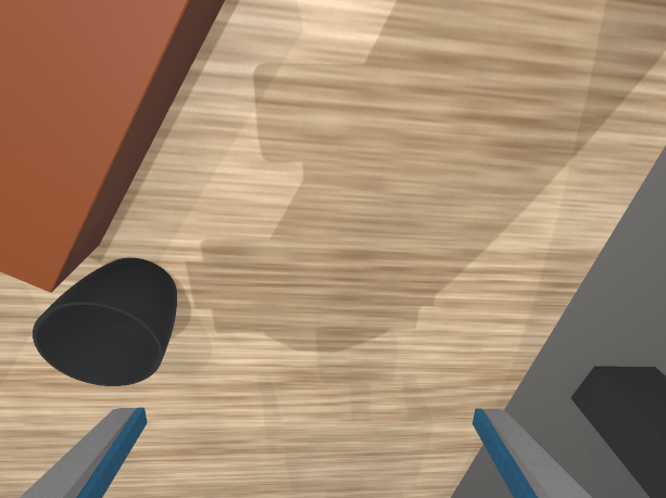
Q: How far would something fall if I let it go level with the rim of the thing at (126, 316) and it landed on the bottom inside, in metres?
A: 0.048
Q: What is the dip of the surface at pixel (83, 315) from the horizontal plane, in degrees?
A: 80
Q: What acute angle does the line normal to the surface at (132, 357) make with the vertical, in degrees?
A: 85
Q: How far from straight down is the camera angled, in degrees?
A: 31
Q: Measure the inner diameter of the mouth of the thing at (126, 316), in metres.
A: 0.058
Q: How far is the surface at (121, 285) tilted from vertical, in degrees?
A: 4
